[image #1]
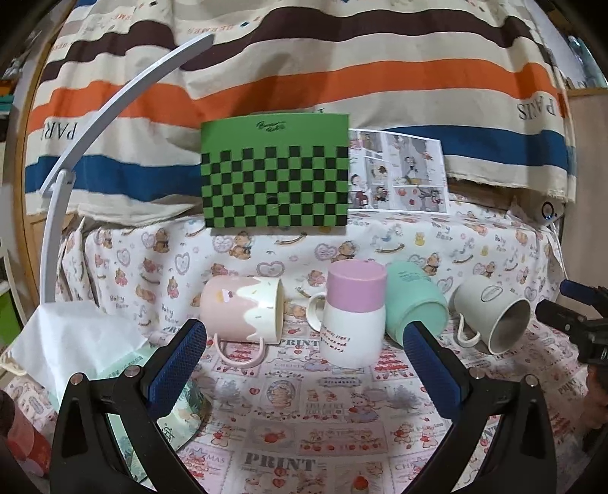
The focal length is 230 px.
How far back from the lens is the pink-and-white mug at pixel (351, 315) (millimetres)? 223mm
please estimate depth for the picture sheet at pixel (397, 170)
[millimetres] 376mm
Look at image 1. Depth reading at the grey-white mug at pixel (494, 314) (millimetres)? 207mm
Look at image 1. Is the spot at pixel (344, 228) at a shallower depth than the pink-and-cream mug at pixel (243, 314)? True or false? False
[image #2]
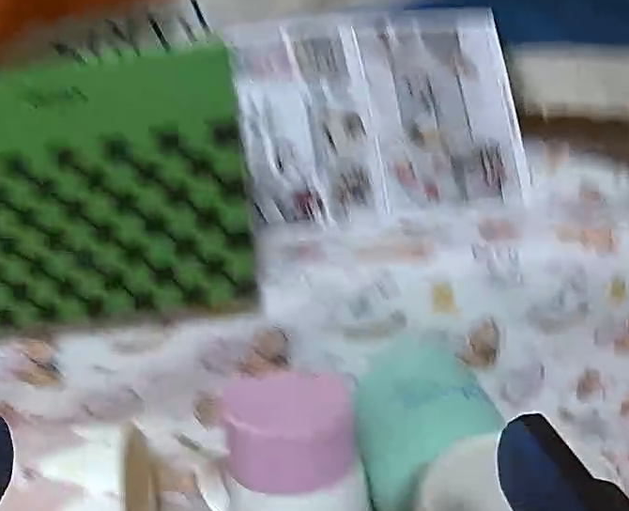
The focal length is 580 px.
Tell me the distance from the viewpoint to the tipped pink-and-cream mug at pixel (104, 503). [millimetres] 256mm
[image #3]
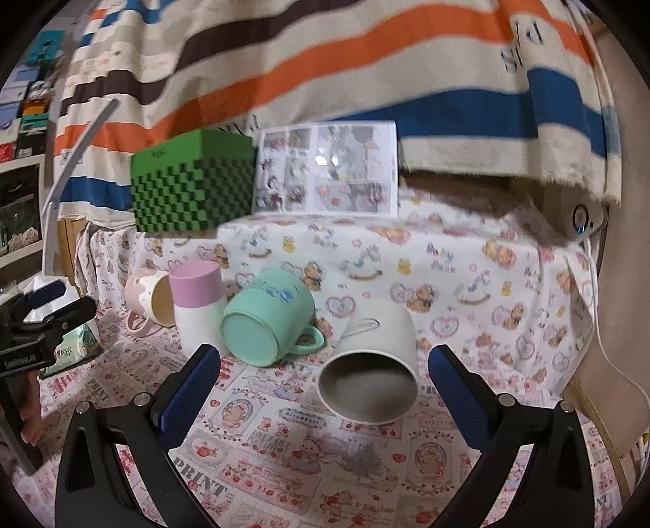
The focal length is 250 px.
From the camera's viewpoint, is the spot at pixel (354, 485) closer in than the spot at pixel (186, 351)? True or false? True
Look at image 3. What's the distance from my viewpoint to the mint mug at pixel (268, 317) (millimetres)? 237mm
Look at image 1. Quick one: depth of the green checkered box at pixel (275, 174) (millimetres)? 250mm
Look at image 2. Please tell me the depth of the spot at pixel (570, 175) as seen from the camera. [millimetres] 457mm
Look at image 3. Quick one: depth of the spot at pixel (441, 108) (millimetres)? 242mm
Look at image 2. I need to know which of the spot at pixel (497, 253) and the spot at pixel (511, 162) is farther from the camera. The spot at pixel (511, 162)
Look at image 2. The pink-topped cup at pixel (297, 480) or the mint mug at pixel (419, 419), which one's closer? The pink-topped cup
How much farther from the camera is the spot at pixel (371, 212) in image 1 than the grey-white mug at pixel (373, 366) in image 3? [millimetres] 123mm
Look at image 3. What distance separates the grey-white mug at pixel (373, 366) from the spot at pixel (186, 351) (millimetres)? 222mm
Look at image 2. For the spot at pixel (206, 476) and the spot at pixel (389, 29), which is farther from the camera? The spot at pixel (389, 29)
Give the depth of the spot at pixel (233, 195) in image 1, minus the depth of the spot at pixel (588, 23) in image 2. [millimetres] -133mm
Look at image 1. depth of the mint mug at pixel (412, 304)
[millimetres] 232mm
